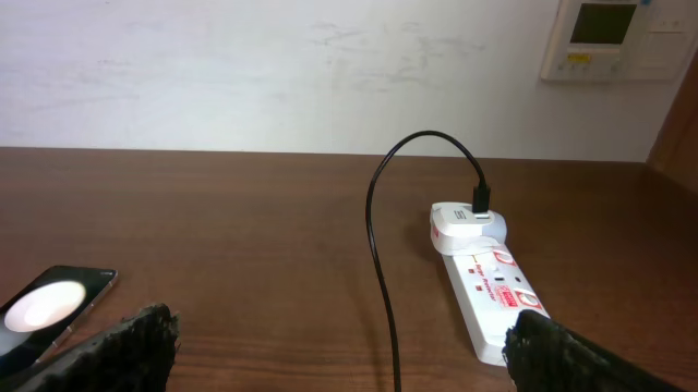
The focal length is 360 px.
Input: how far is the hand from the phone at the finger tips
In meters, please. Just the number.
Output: 0.334
